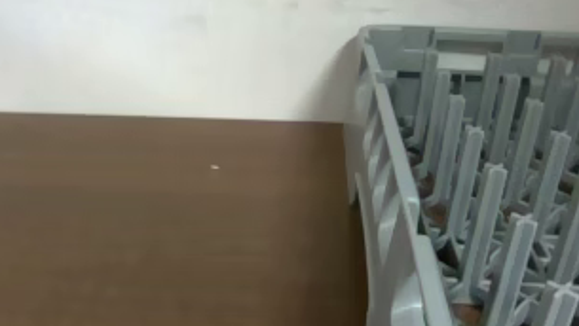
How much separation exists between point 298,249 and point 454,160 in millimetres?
131

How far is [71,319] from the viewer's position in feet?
1.163

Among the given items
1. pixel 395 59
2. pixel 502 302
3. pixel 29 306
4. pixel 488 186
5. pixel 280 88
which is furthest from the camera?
pixel 280 88

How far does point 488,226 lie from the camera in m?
0.355

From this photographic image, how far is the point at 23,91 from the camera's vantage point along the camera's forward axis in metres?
0.620

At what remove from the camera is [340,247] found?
43.6cm

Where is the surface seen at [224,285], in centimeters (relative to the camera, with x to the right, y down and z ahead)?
(-4.1, 7.9, 39.2)

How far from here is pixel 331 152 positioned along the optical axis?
0.574m

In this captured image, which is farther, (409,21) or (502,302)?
(409,21)

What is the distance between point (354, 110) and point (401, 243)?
0.292 meters

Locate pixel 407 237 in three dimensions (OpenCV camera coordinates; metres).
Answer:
(0.051, 0.033, 0.268)

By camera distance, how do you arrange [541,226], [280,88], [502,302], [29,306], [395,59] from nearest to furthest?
[502,302]
[29,306]
[541,226]
[395,59]
[280,88]

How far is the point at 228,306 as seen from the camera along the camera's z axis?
0.372 meters

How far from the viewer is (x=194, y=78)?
2.008 feet

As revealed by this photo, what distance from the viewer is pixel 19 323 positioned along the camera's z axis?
0.349 m

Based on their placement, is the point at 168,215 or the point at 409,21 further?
the point at 409,21

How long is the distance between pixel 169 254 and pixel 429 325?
0.246 meters

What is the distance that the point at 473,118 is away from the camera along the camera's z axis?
589mm

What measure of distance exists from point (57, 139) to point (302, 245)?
0.918ft

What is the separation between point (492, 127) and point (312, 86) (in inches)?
6.90

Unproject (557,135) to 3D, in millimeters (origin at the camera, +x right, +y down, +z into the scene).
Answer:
(160, -16, 377)

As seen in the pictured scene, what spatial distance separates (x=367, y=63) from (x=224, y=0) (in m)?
0.168
